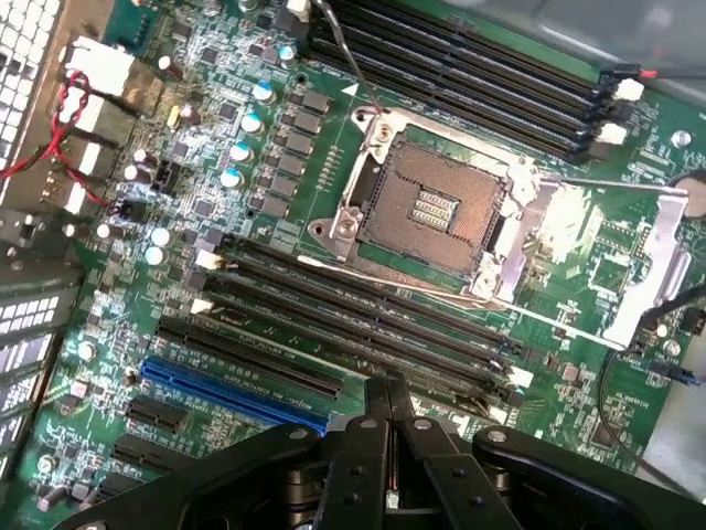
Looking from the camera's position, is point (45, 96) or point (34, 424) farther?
point (34, 424)

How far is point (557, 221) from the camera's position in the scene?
0.206m

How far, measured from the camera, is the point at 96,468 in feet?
0.685

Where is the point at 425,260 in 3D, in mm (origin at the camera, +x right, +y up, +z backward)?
(34, 5, -203)

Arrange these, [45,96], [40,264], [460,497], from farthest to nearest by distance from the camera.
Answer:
[40,264], [45,96], [460,497]

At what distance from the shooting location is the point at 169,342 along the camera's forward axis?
207 mm

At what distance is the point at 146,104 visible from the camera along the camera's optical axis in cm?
19.4

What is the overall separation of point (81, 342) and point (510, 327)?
205 mm

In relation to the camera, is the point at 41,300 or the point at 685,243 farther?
the point at 685,243

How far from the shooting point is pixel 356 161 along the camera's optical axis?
0.642 feet

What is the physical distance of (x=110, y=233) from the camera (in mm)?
193

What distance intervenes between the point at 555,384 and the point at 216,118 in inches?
8.05

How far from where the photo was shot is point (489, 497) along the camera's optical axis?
7.6 cm

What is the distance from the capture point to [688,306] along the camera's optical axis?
20.8cm

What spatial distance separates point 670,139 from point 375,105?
142 millimetres

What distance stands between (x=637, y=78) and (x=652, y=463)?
7.18 inches

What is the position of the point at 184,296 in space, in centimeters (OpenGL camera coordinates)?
(-7.9, -1.3, -20.5)

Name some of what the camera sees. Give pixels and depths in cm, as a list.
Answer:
- green motherboard [222,166]: 20.2 cm
- empty CPU socket [436,203]: 20.4 cm
